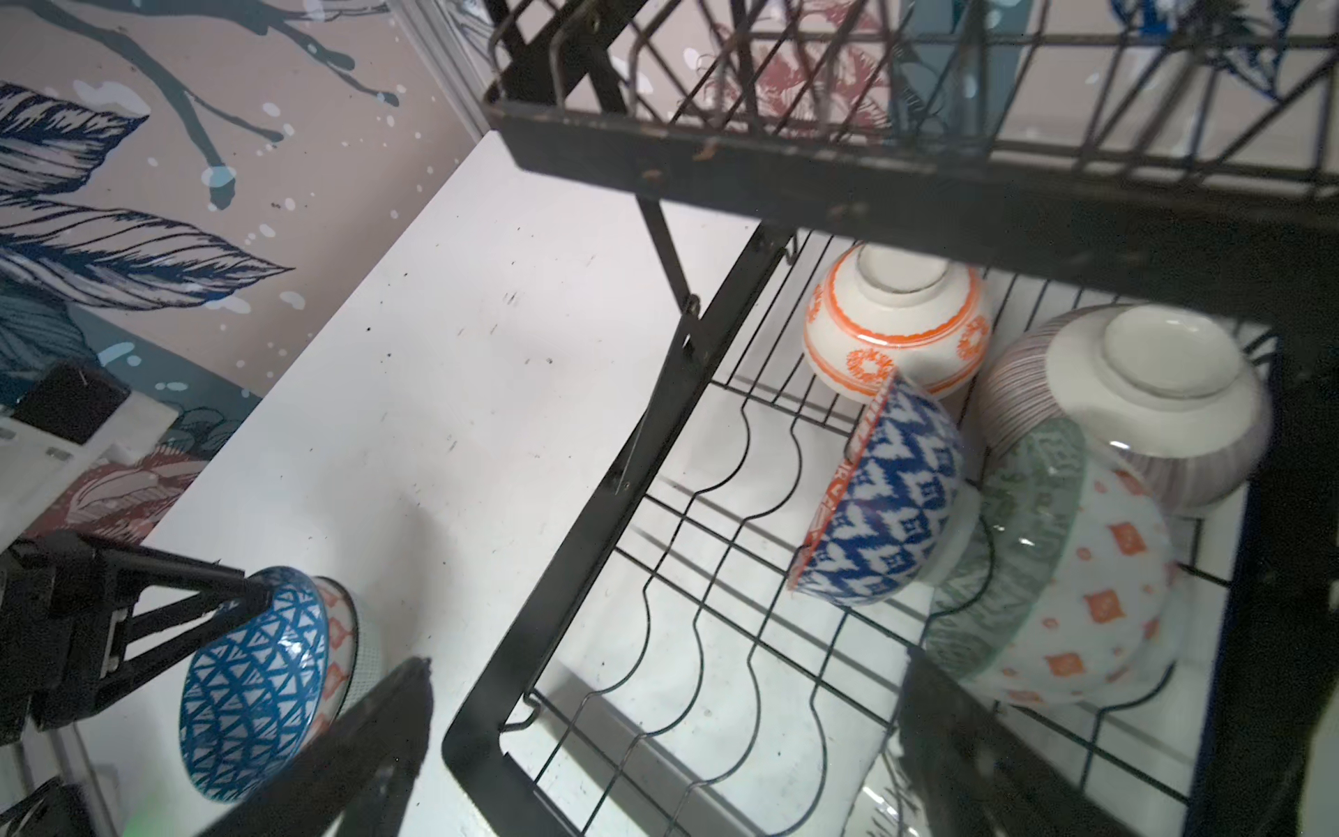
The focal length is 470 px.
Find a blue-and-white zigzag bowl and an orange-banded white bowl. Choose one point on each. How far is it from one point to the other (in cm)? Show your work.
Blue-and-white zigzag bowl: at (885, 507), depth ≈ 18.5 cm
Orange-banded white bowl: at (899, 326), depth ≈ 26.2 cm
Difference across the image ≈ 9.1 cm
Depth difference = 26.2 - 18.5 = 7.7 cm
Distance = √(difference across the image² + depth difference²) = √(9.1² + 7.7²) = 11.9 cm
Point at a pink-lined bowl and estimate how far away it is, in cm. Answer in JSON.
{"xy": [1130, 406], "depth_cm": 20.8}
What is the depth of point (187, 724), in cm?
28.5
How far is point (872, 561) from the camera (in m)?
0.191
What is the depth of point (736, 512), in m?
0.312
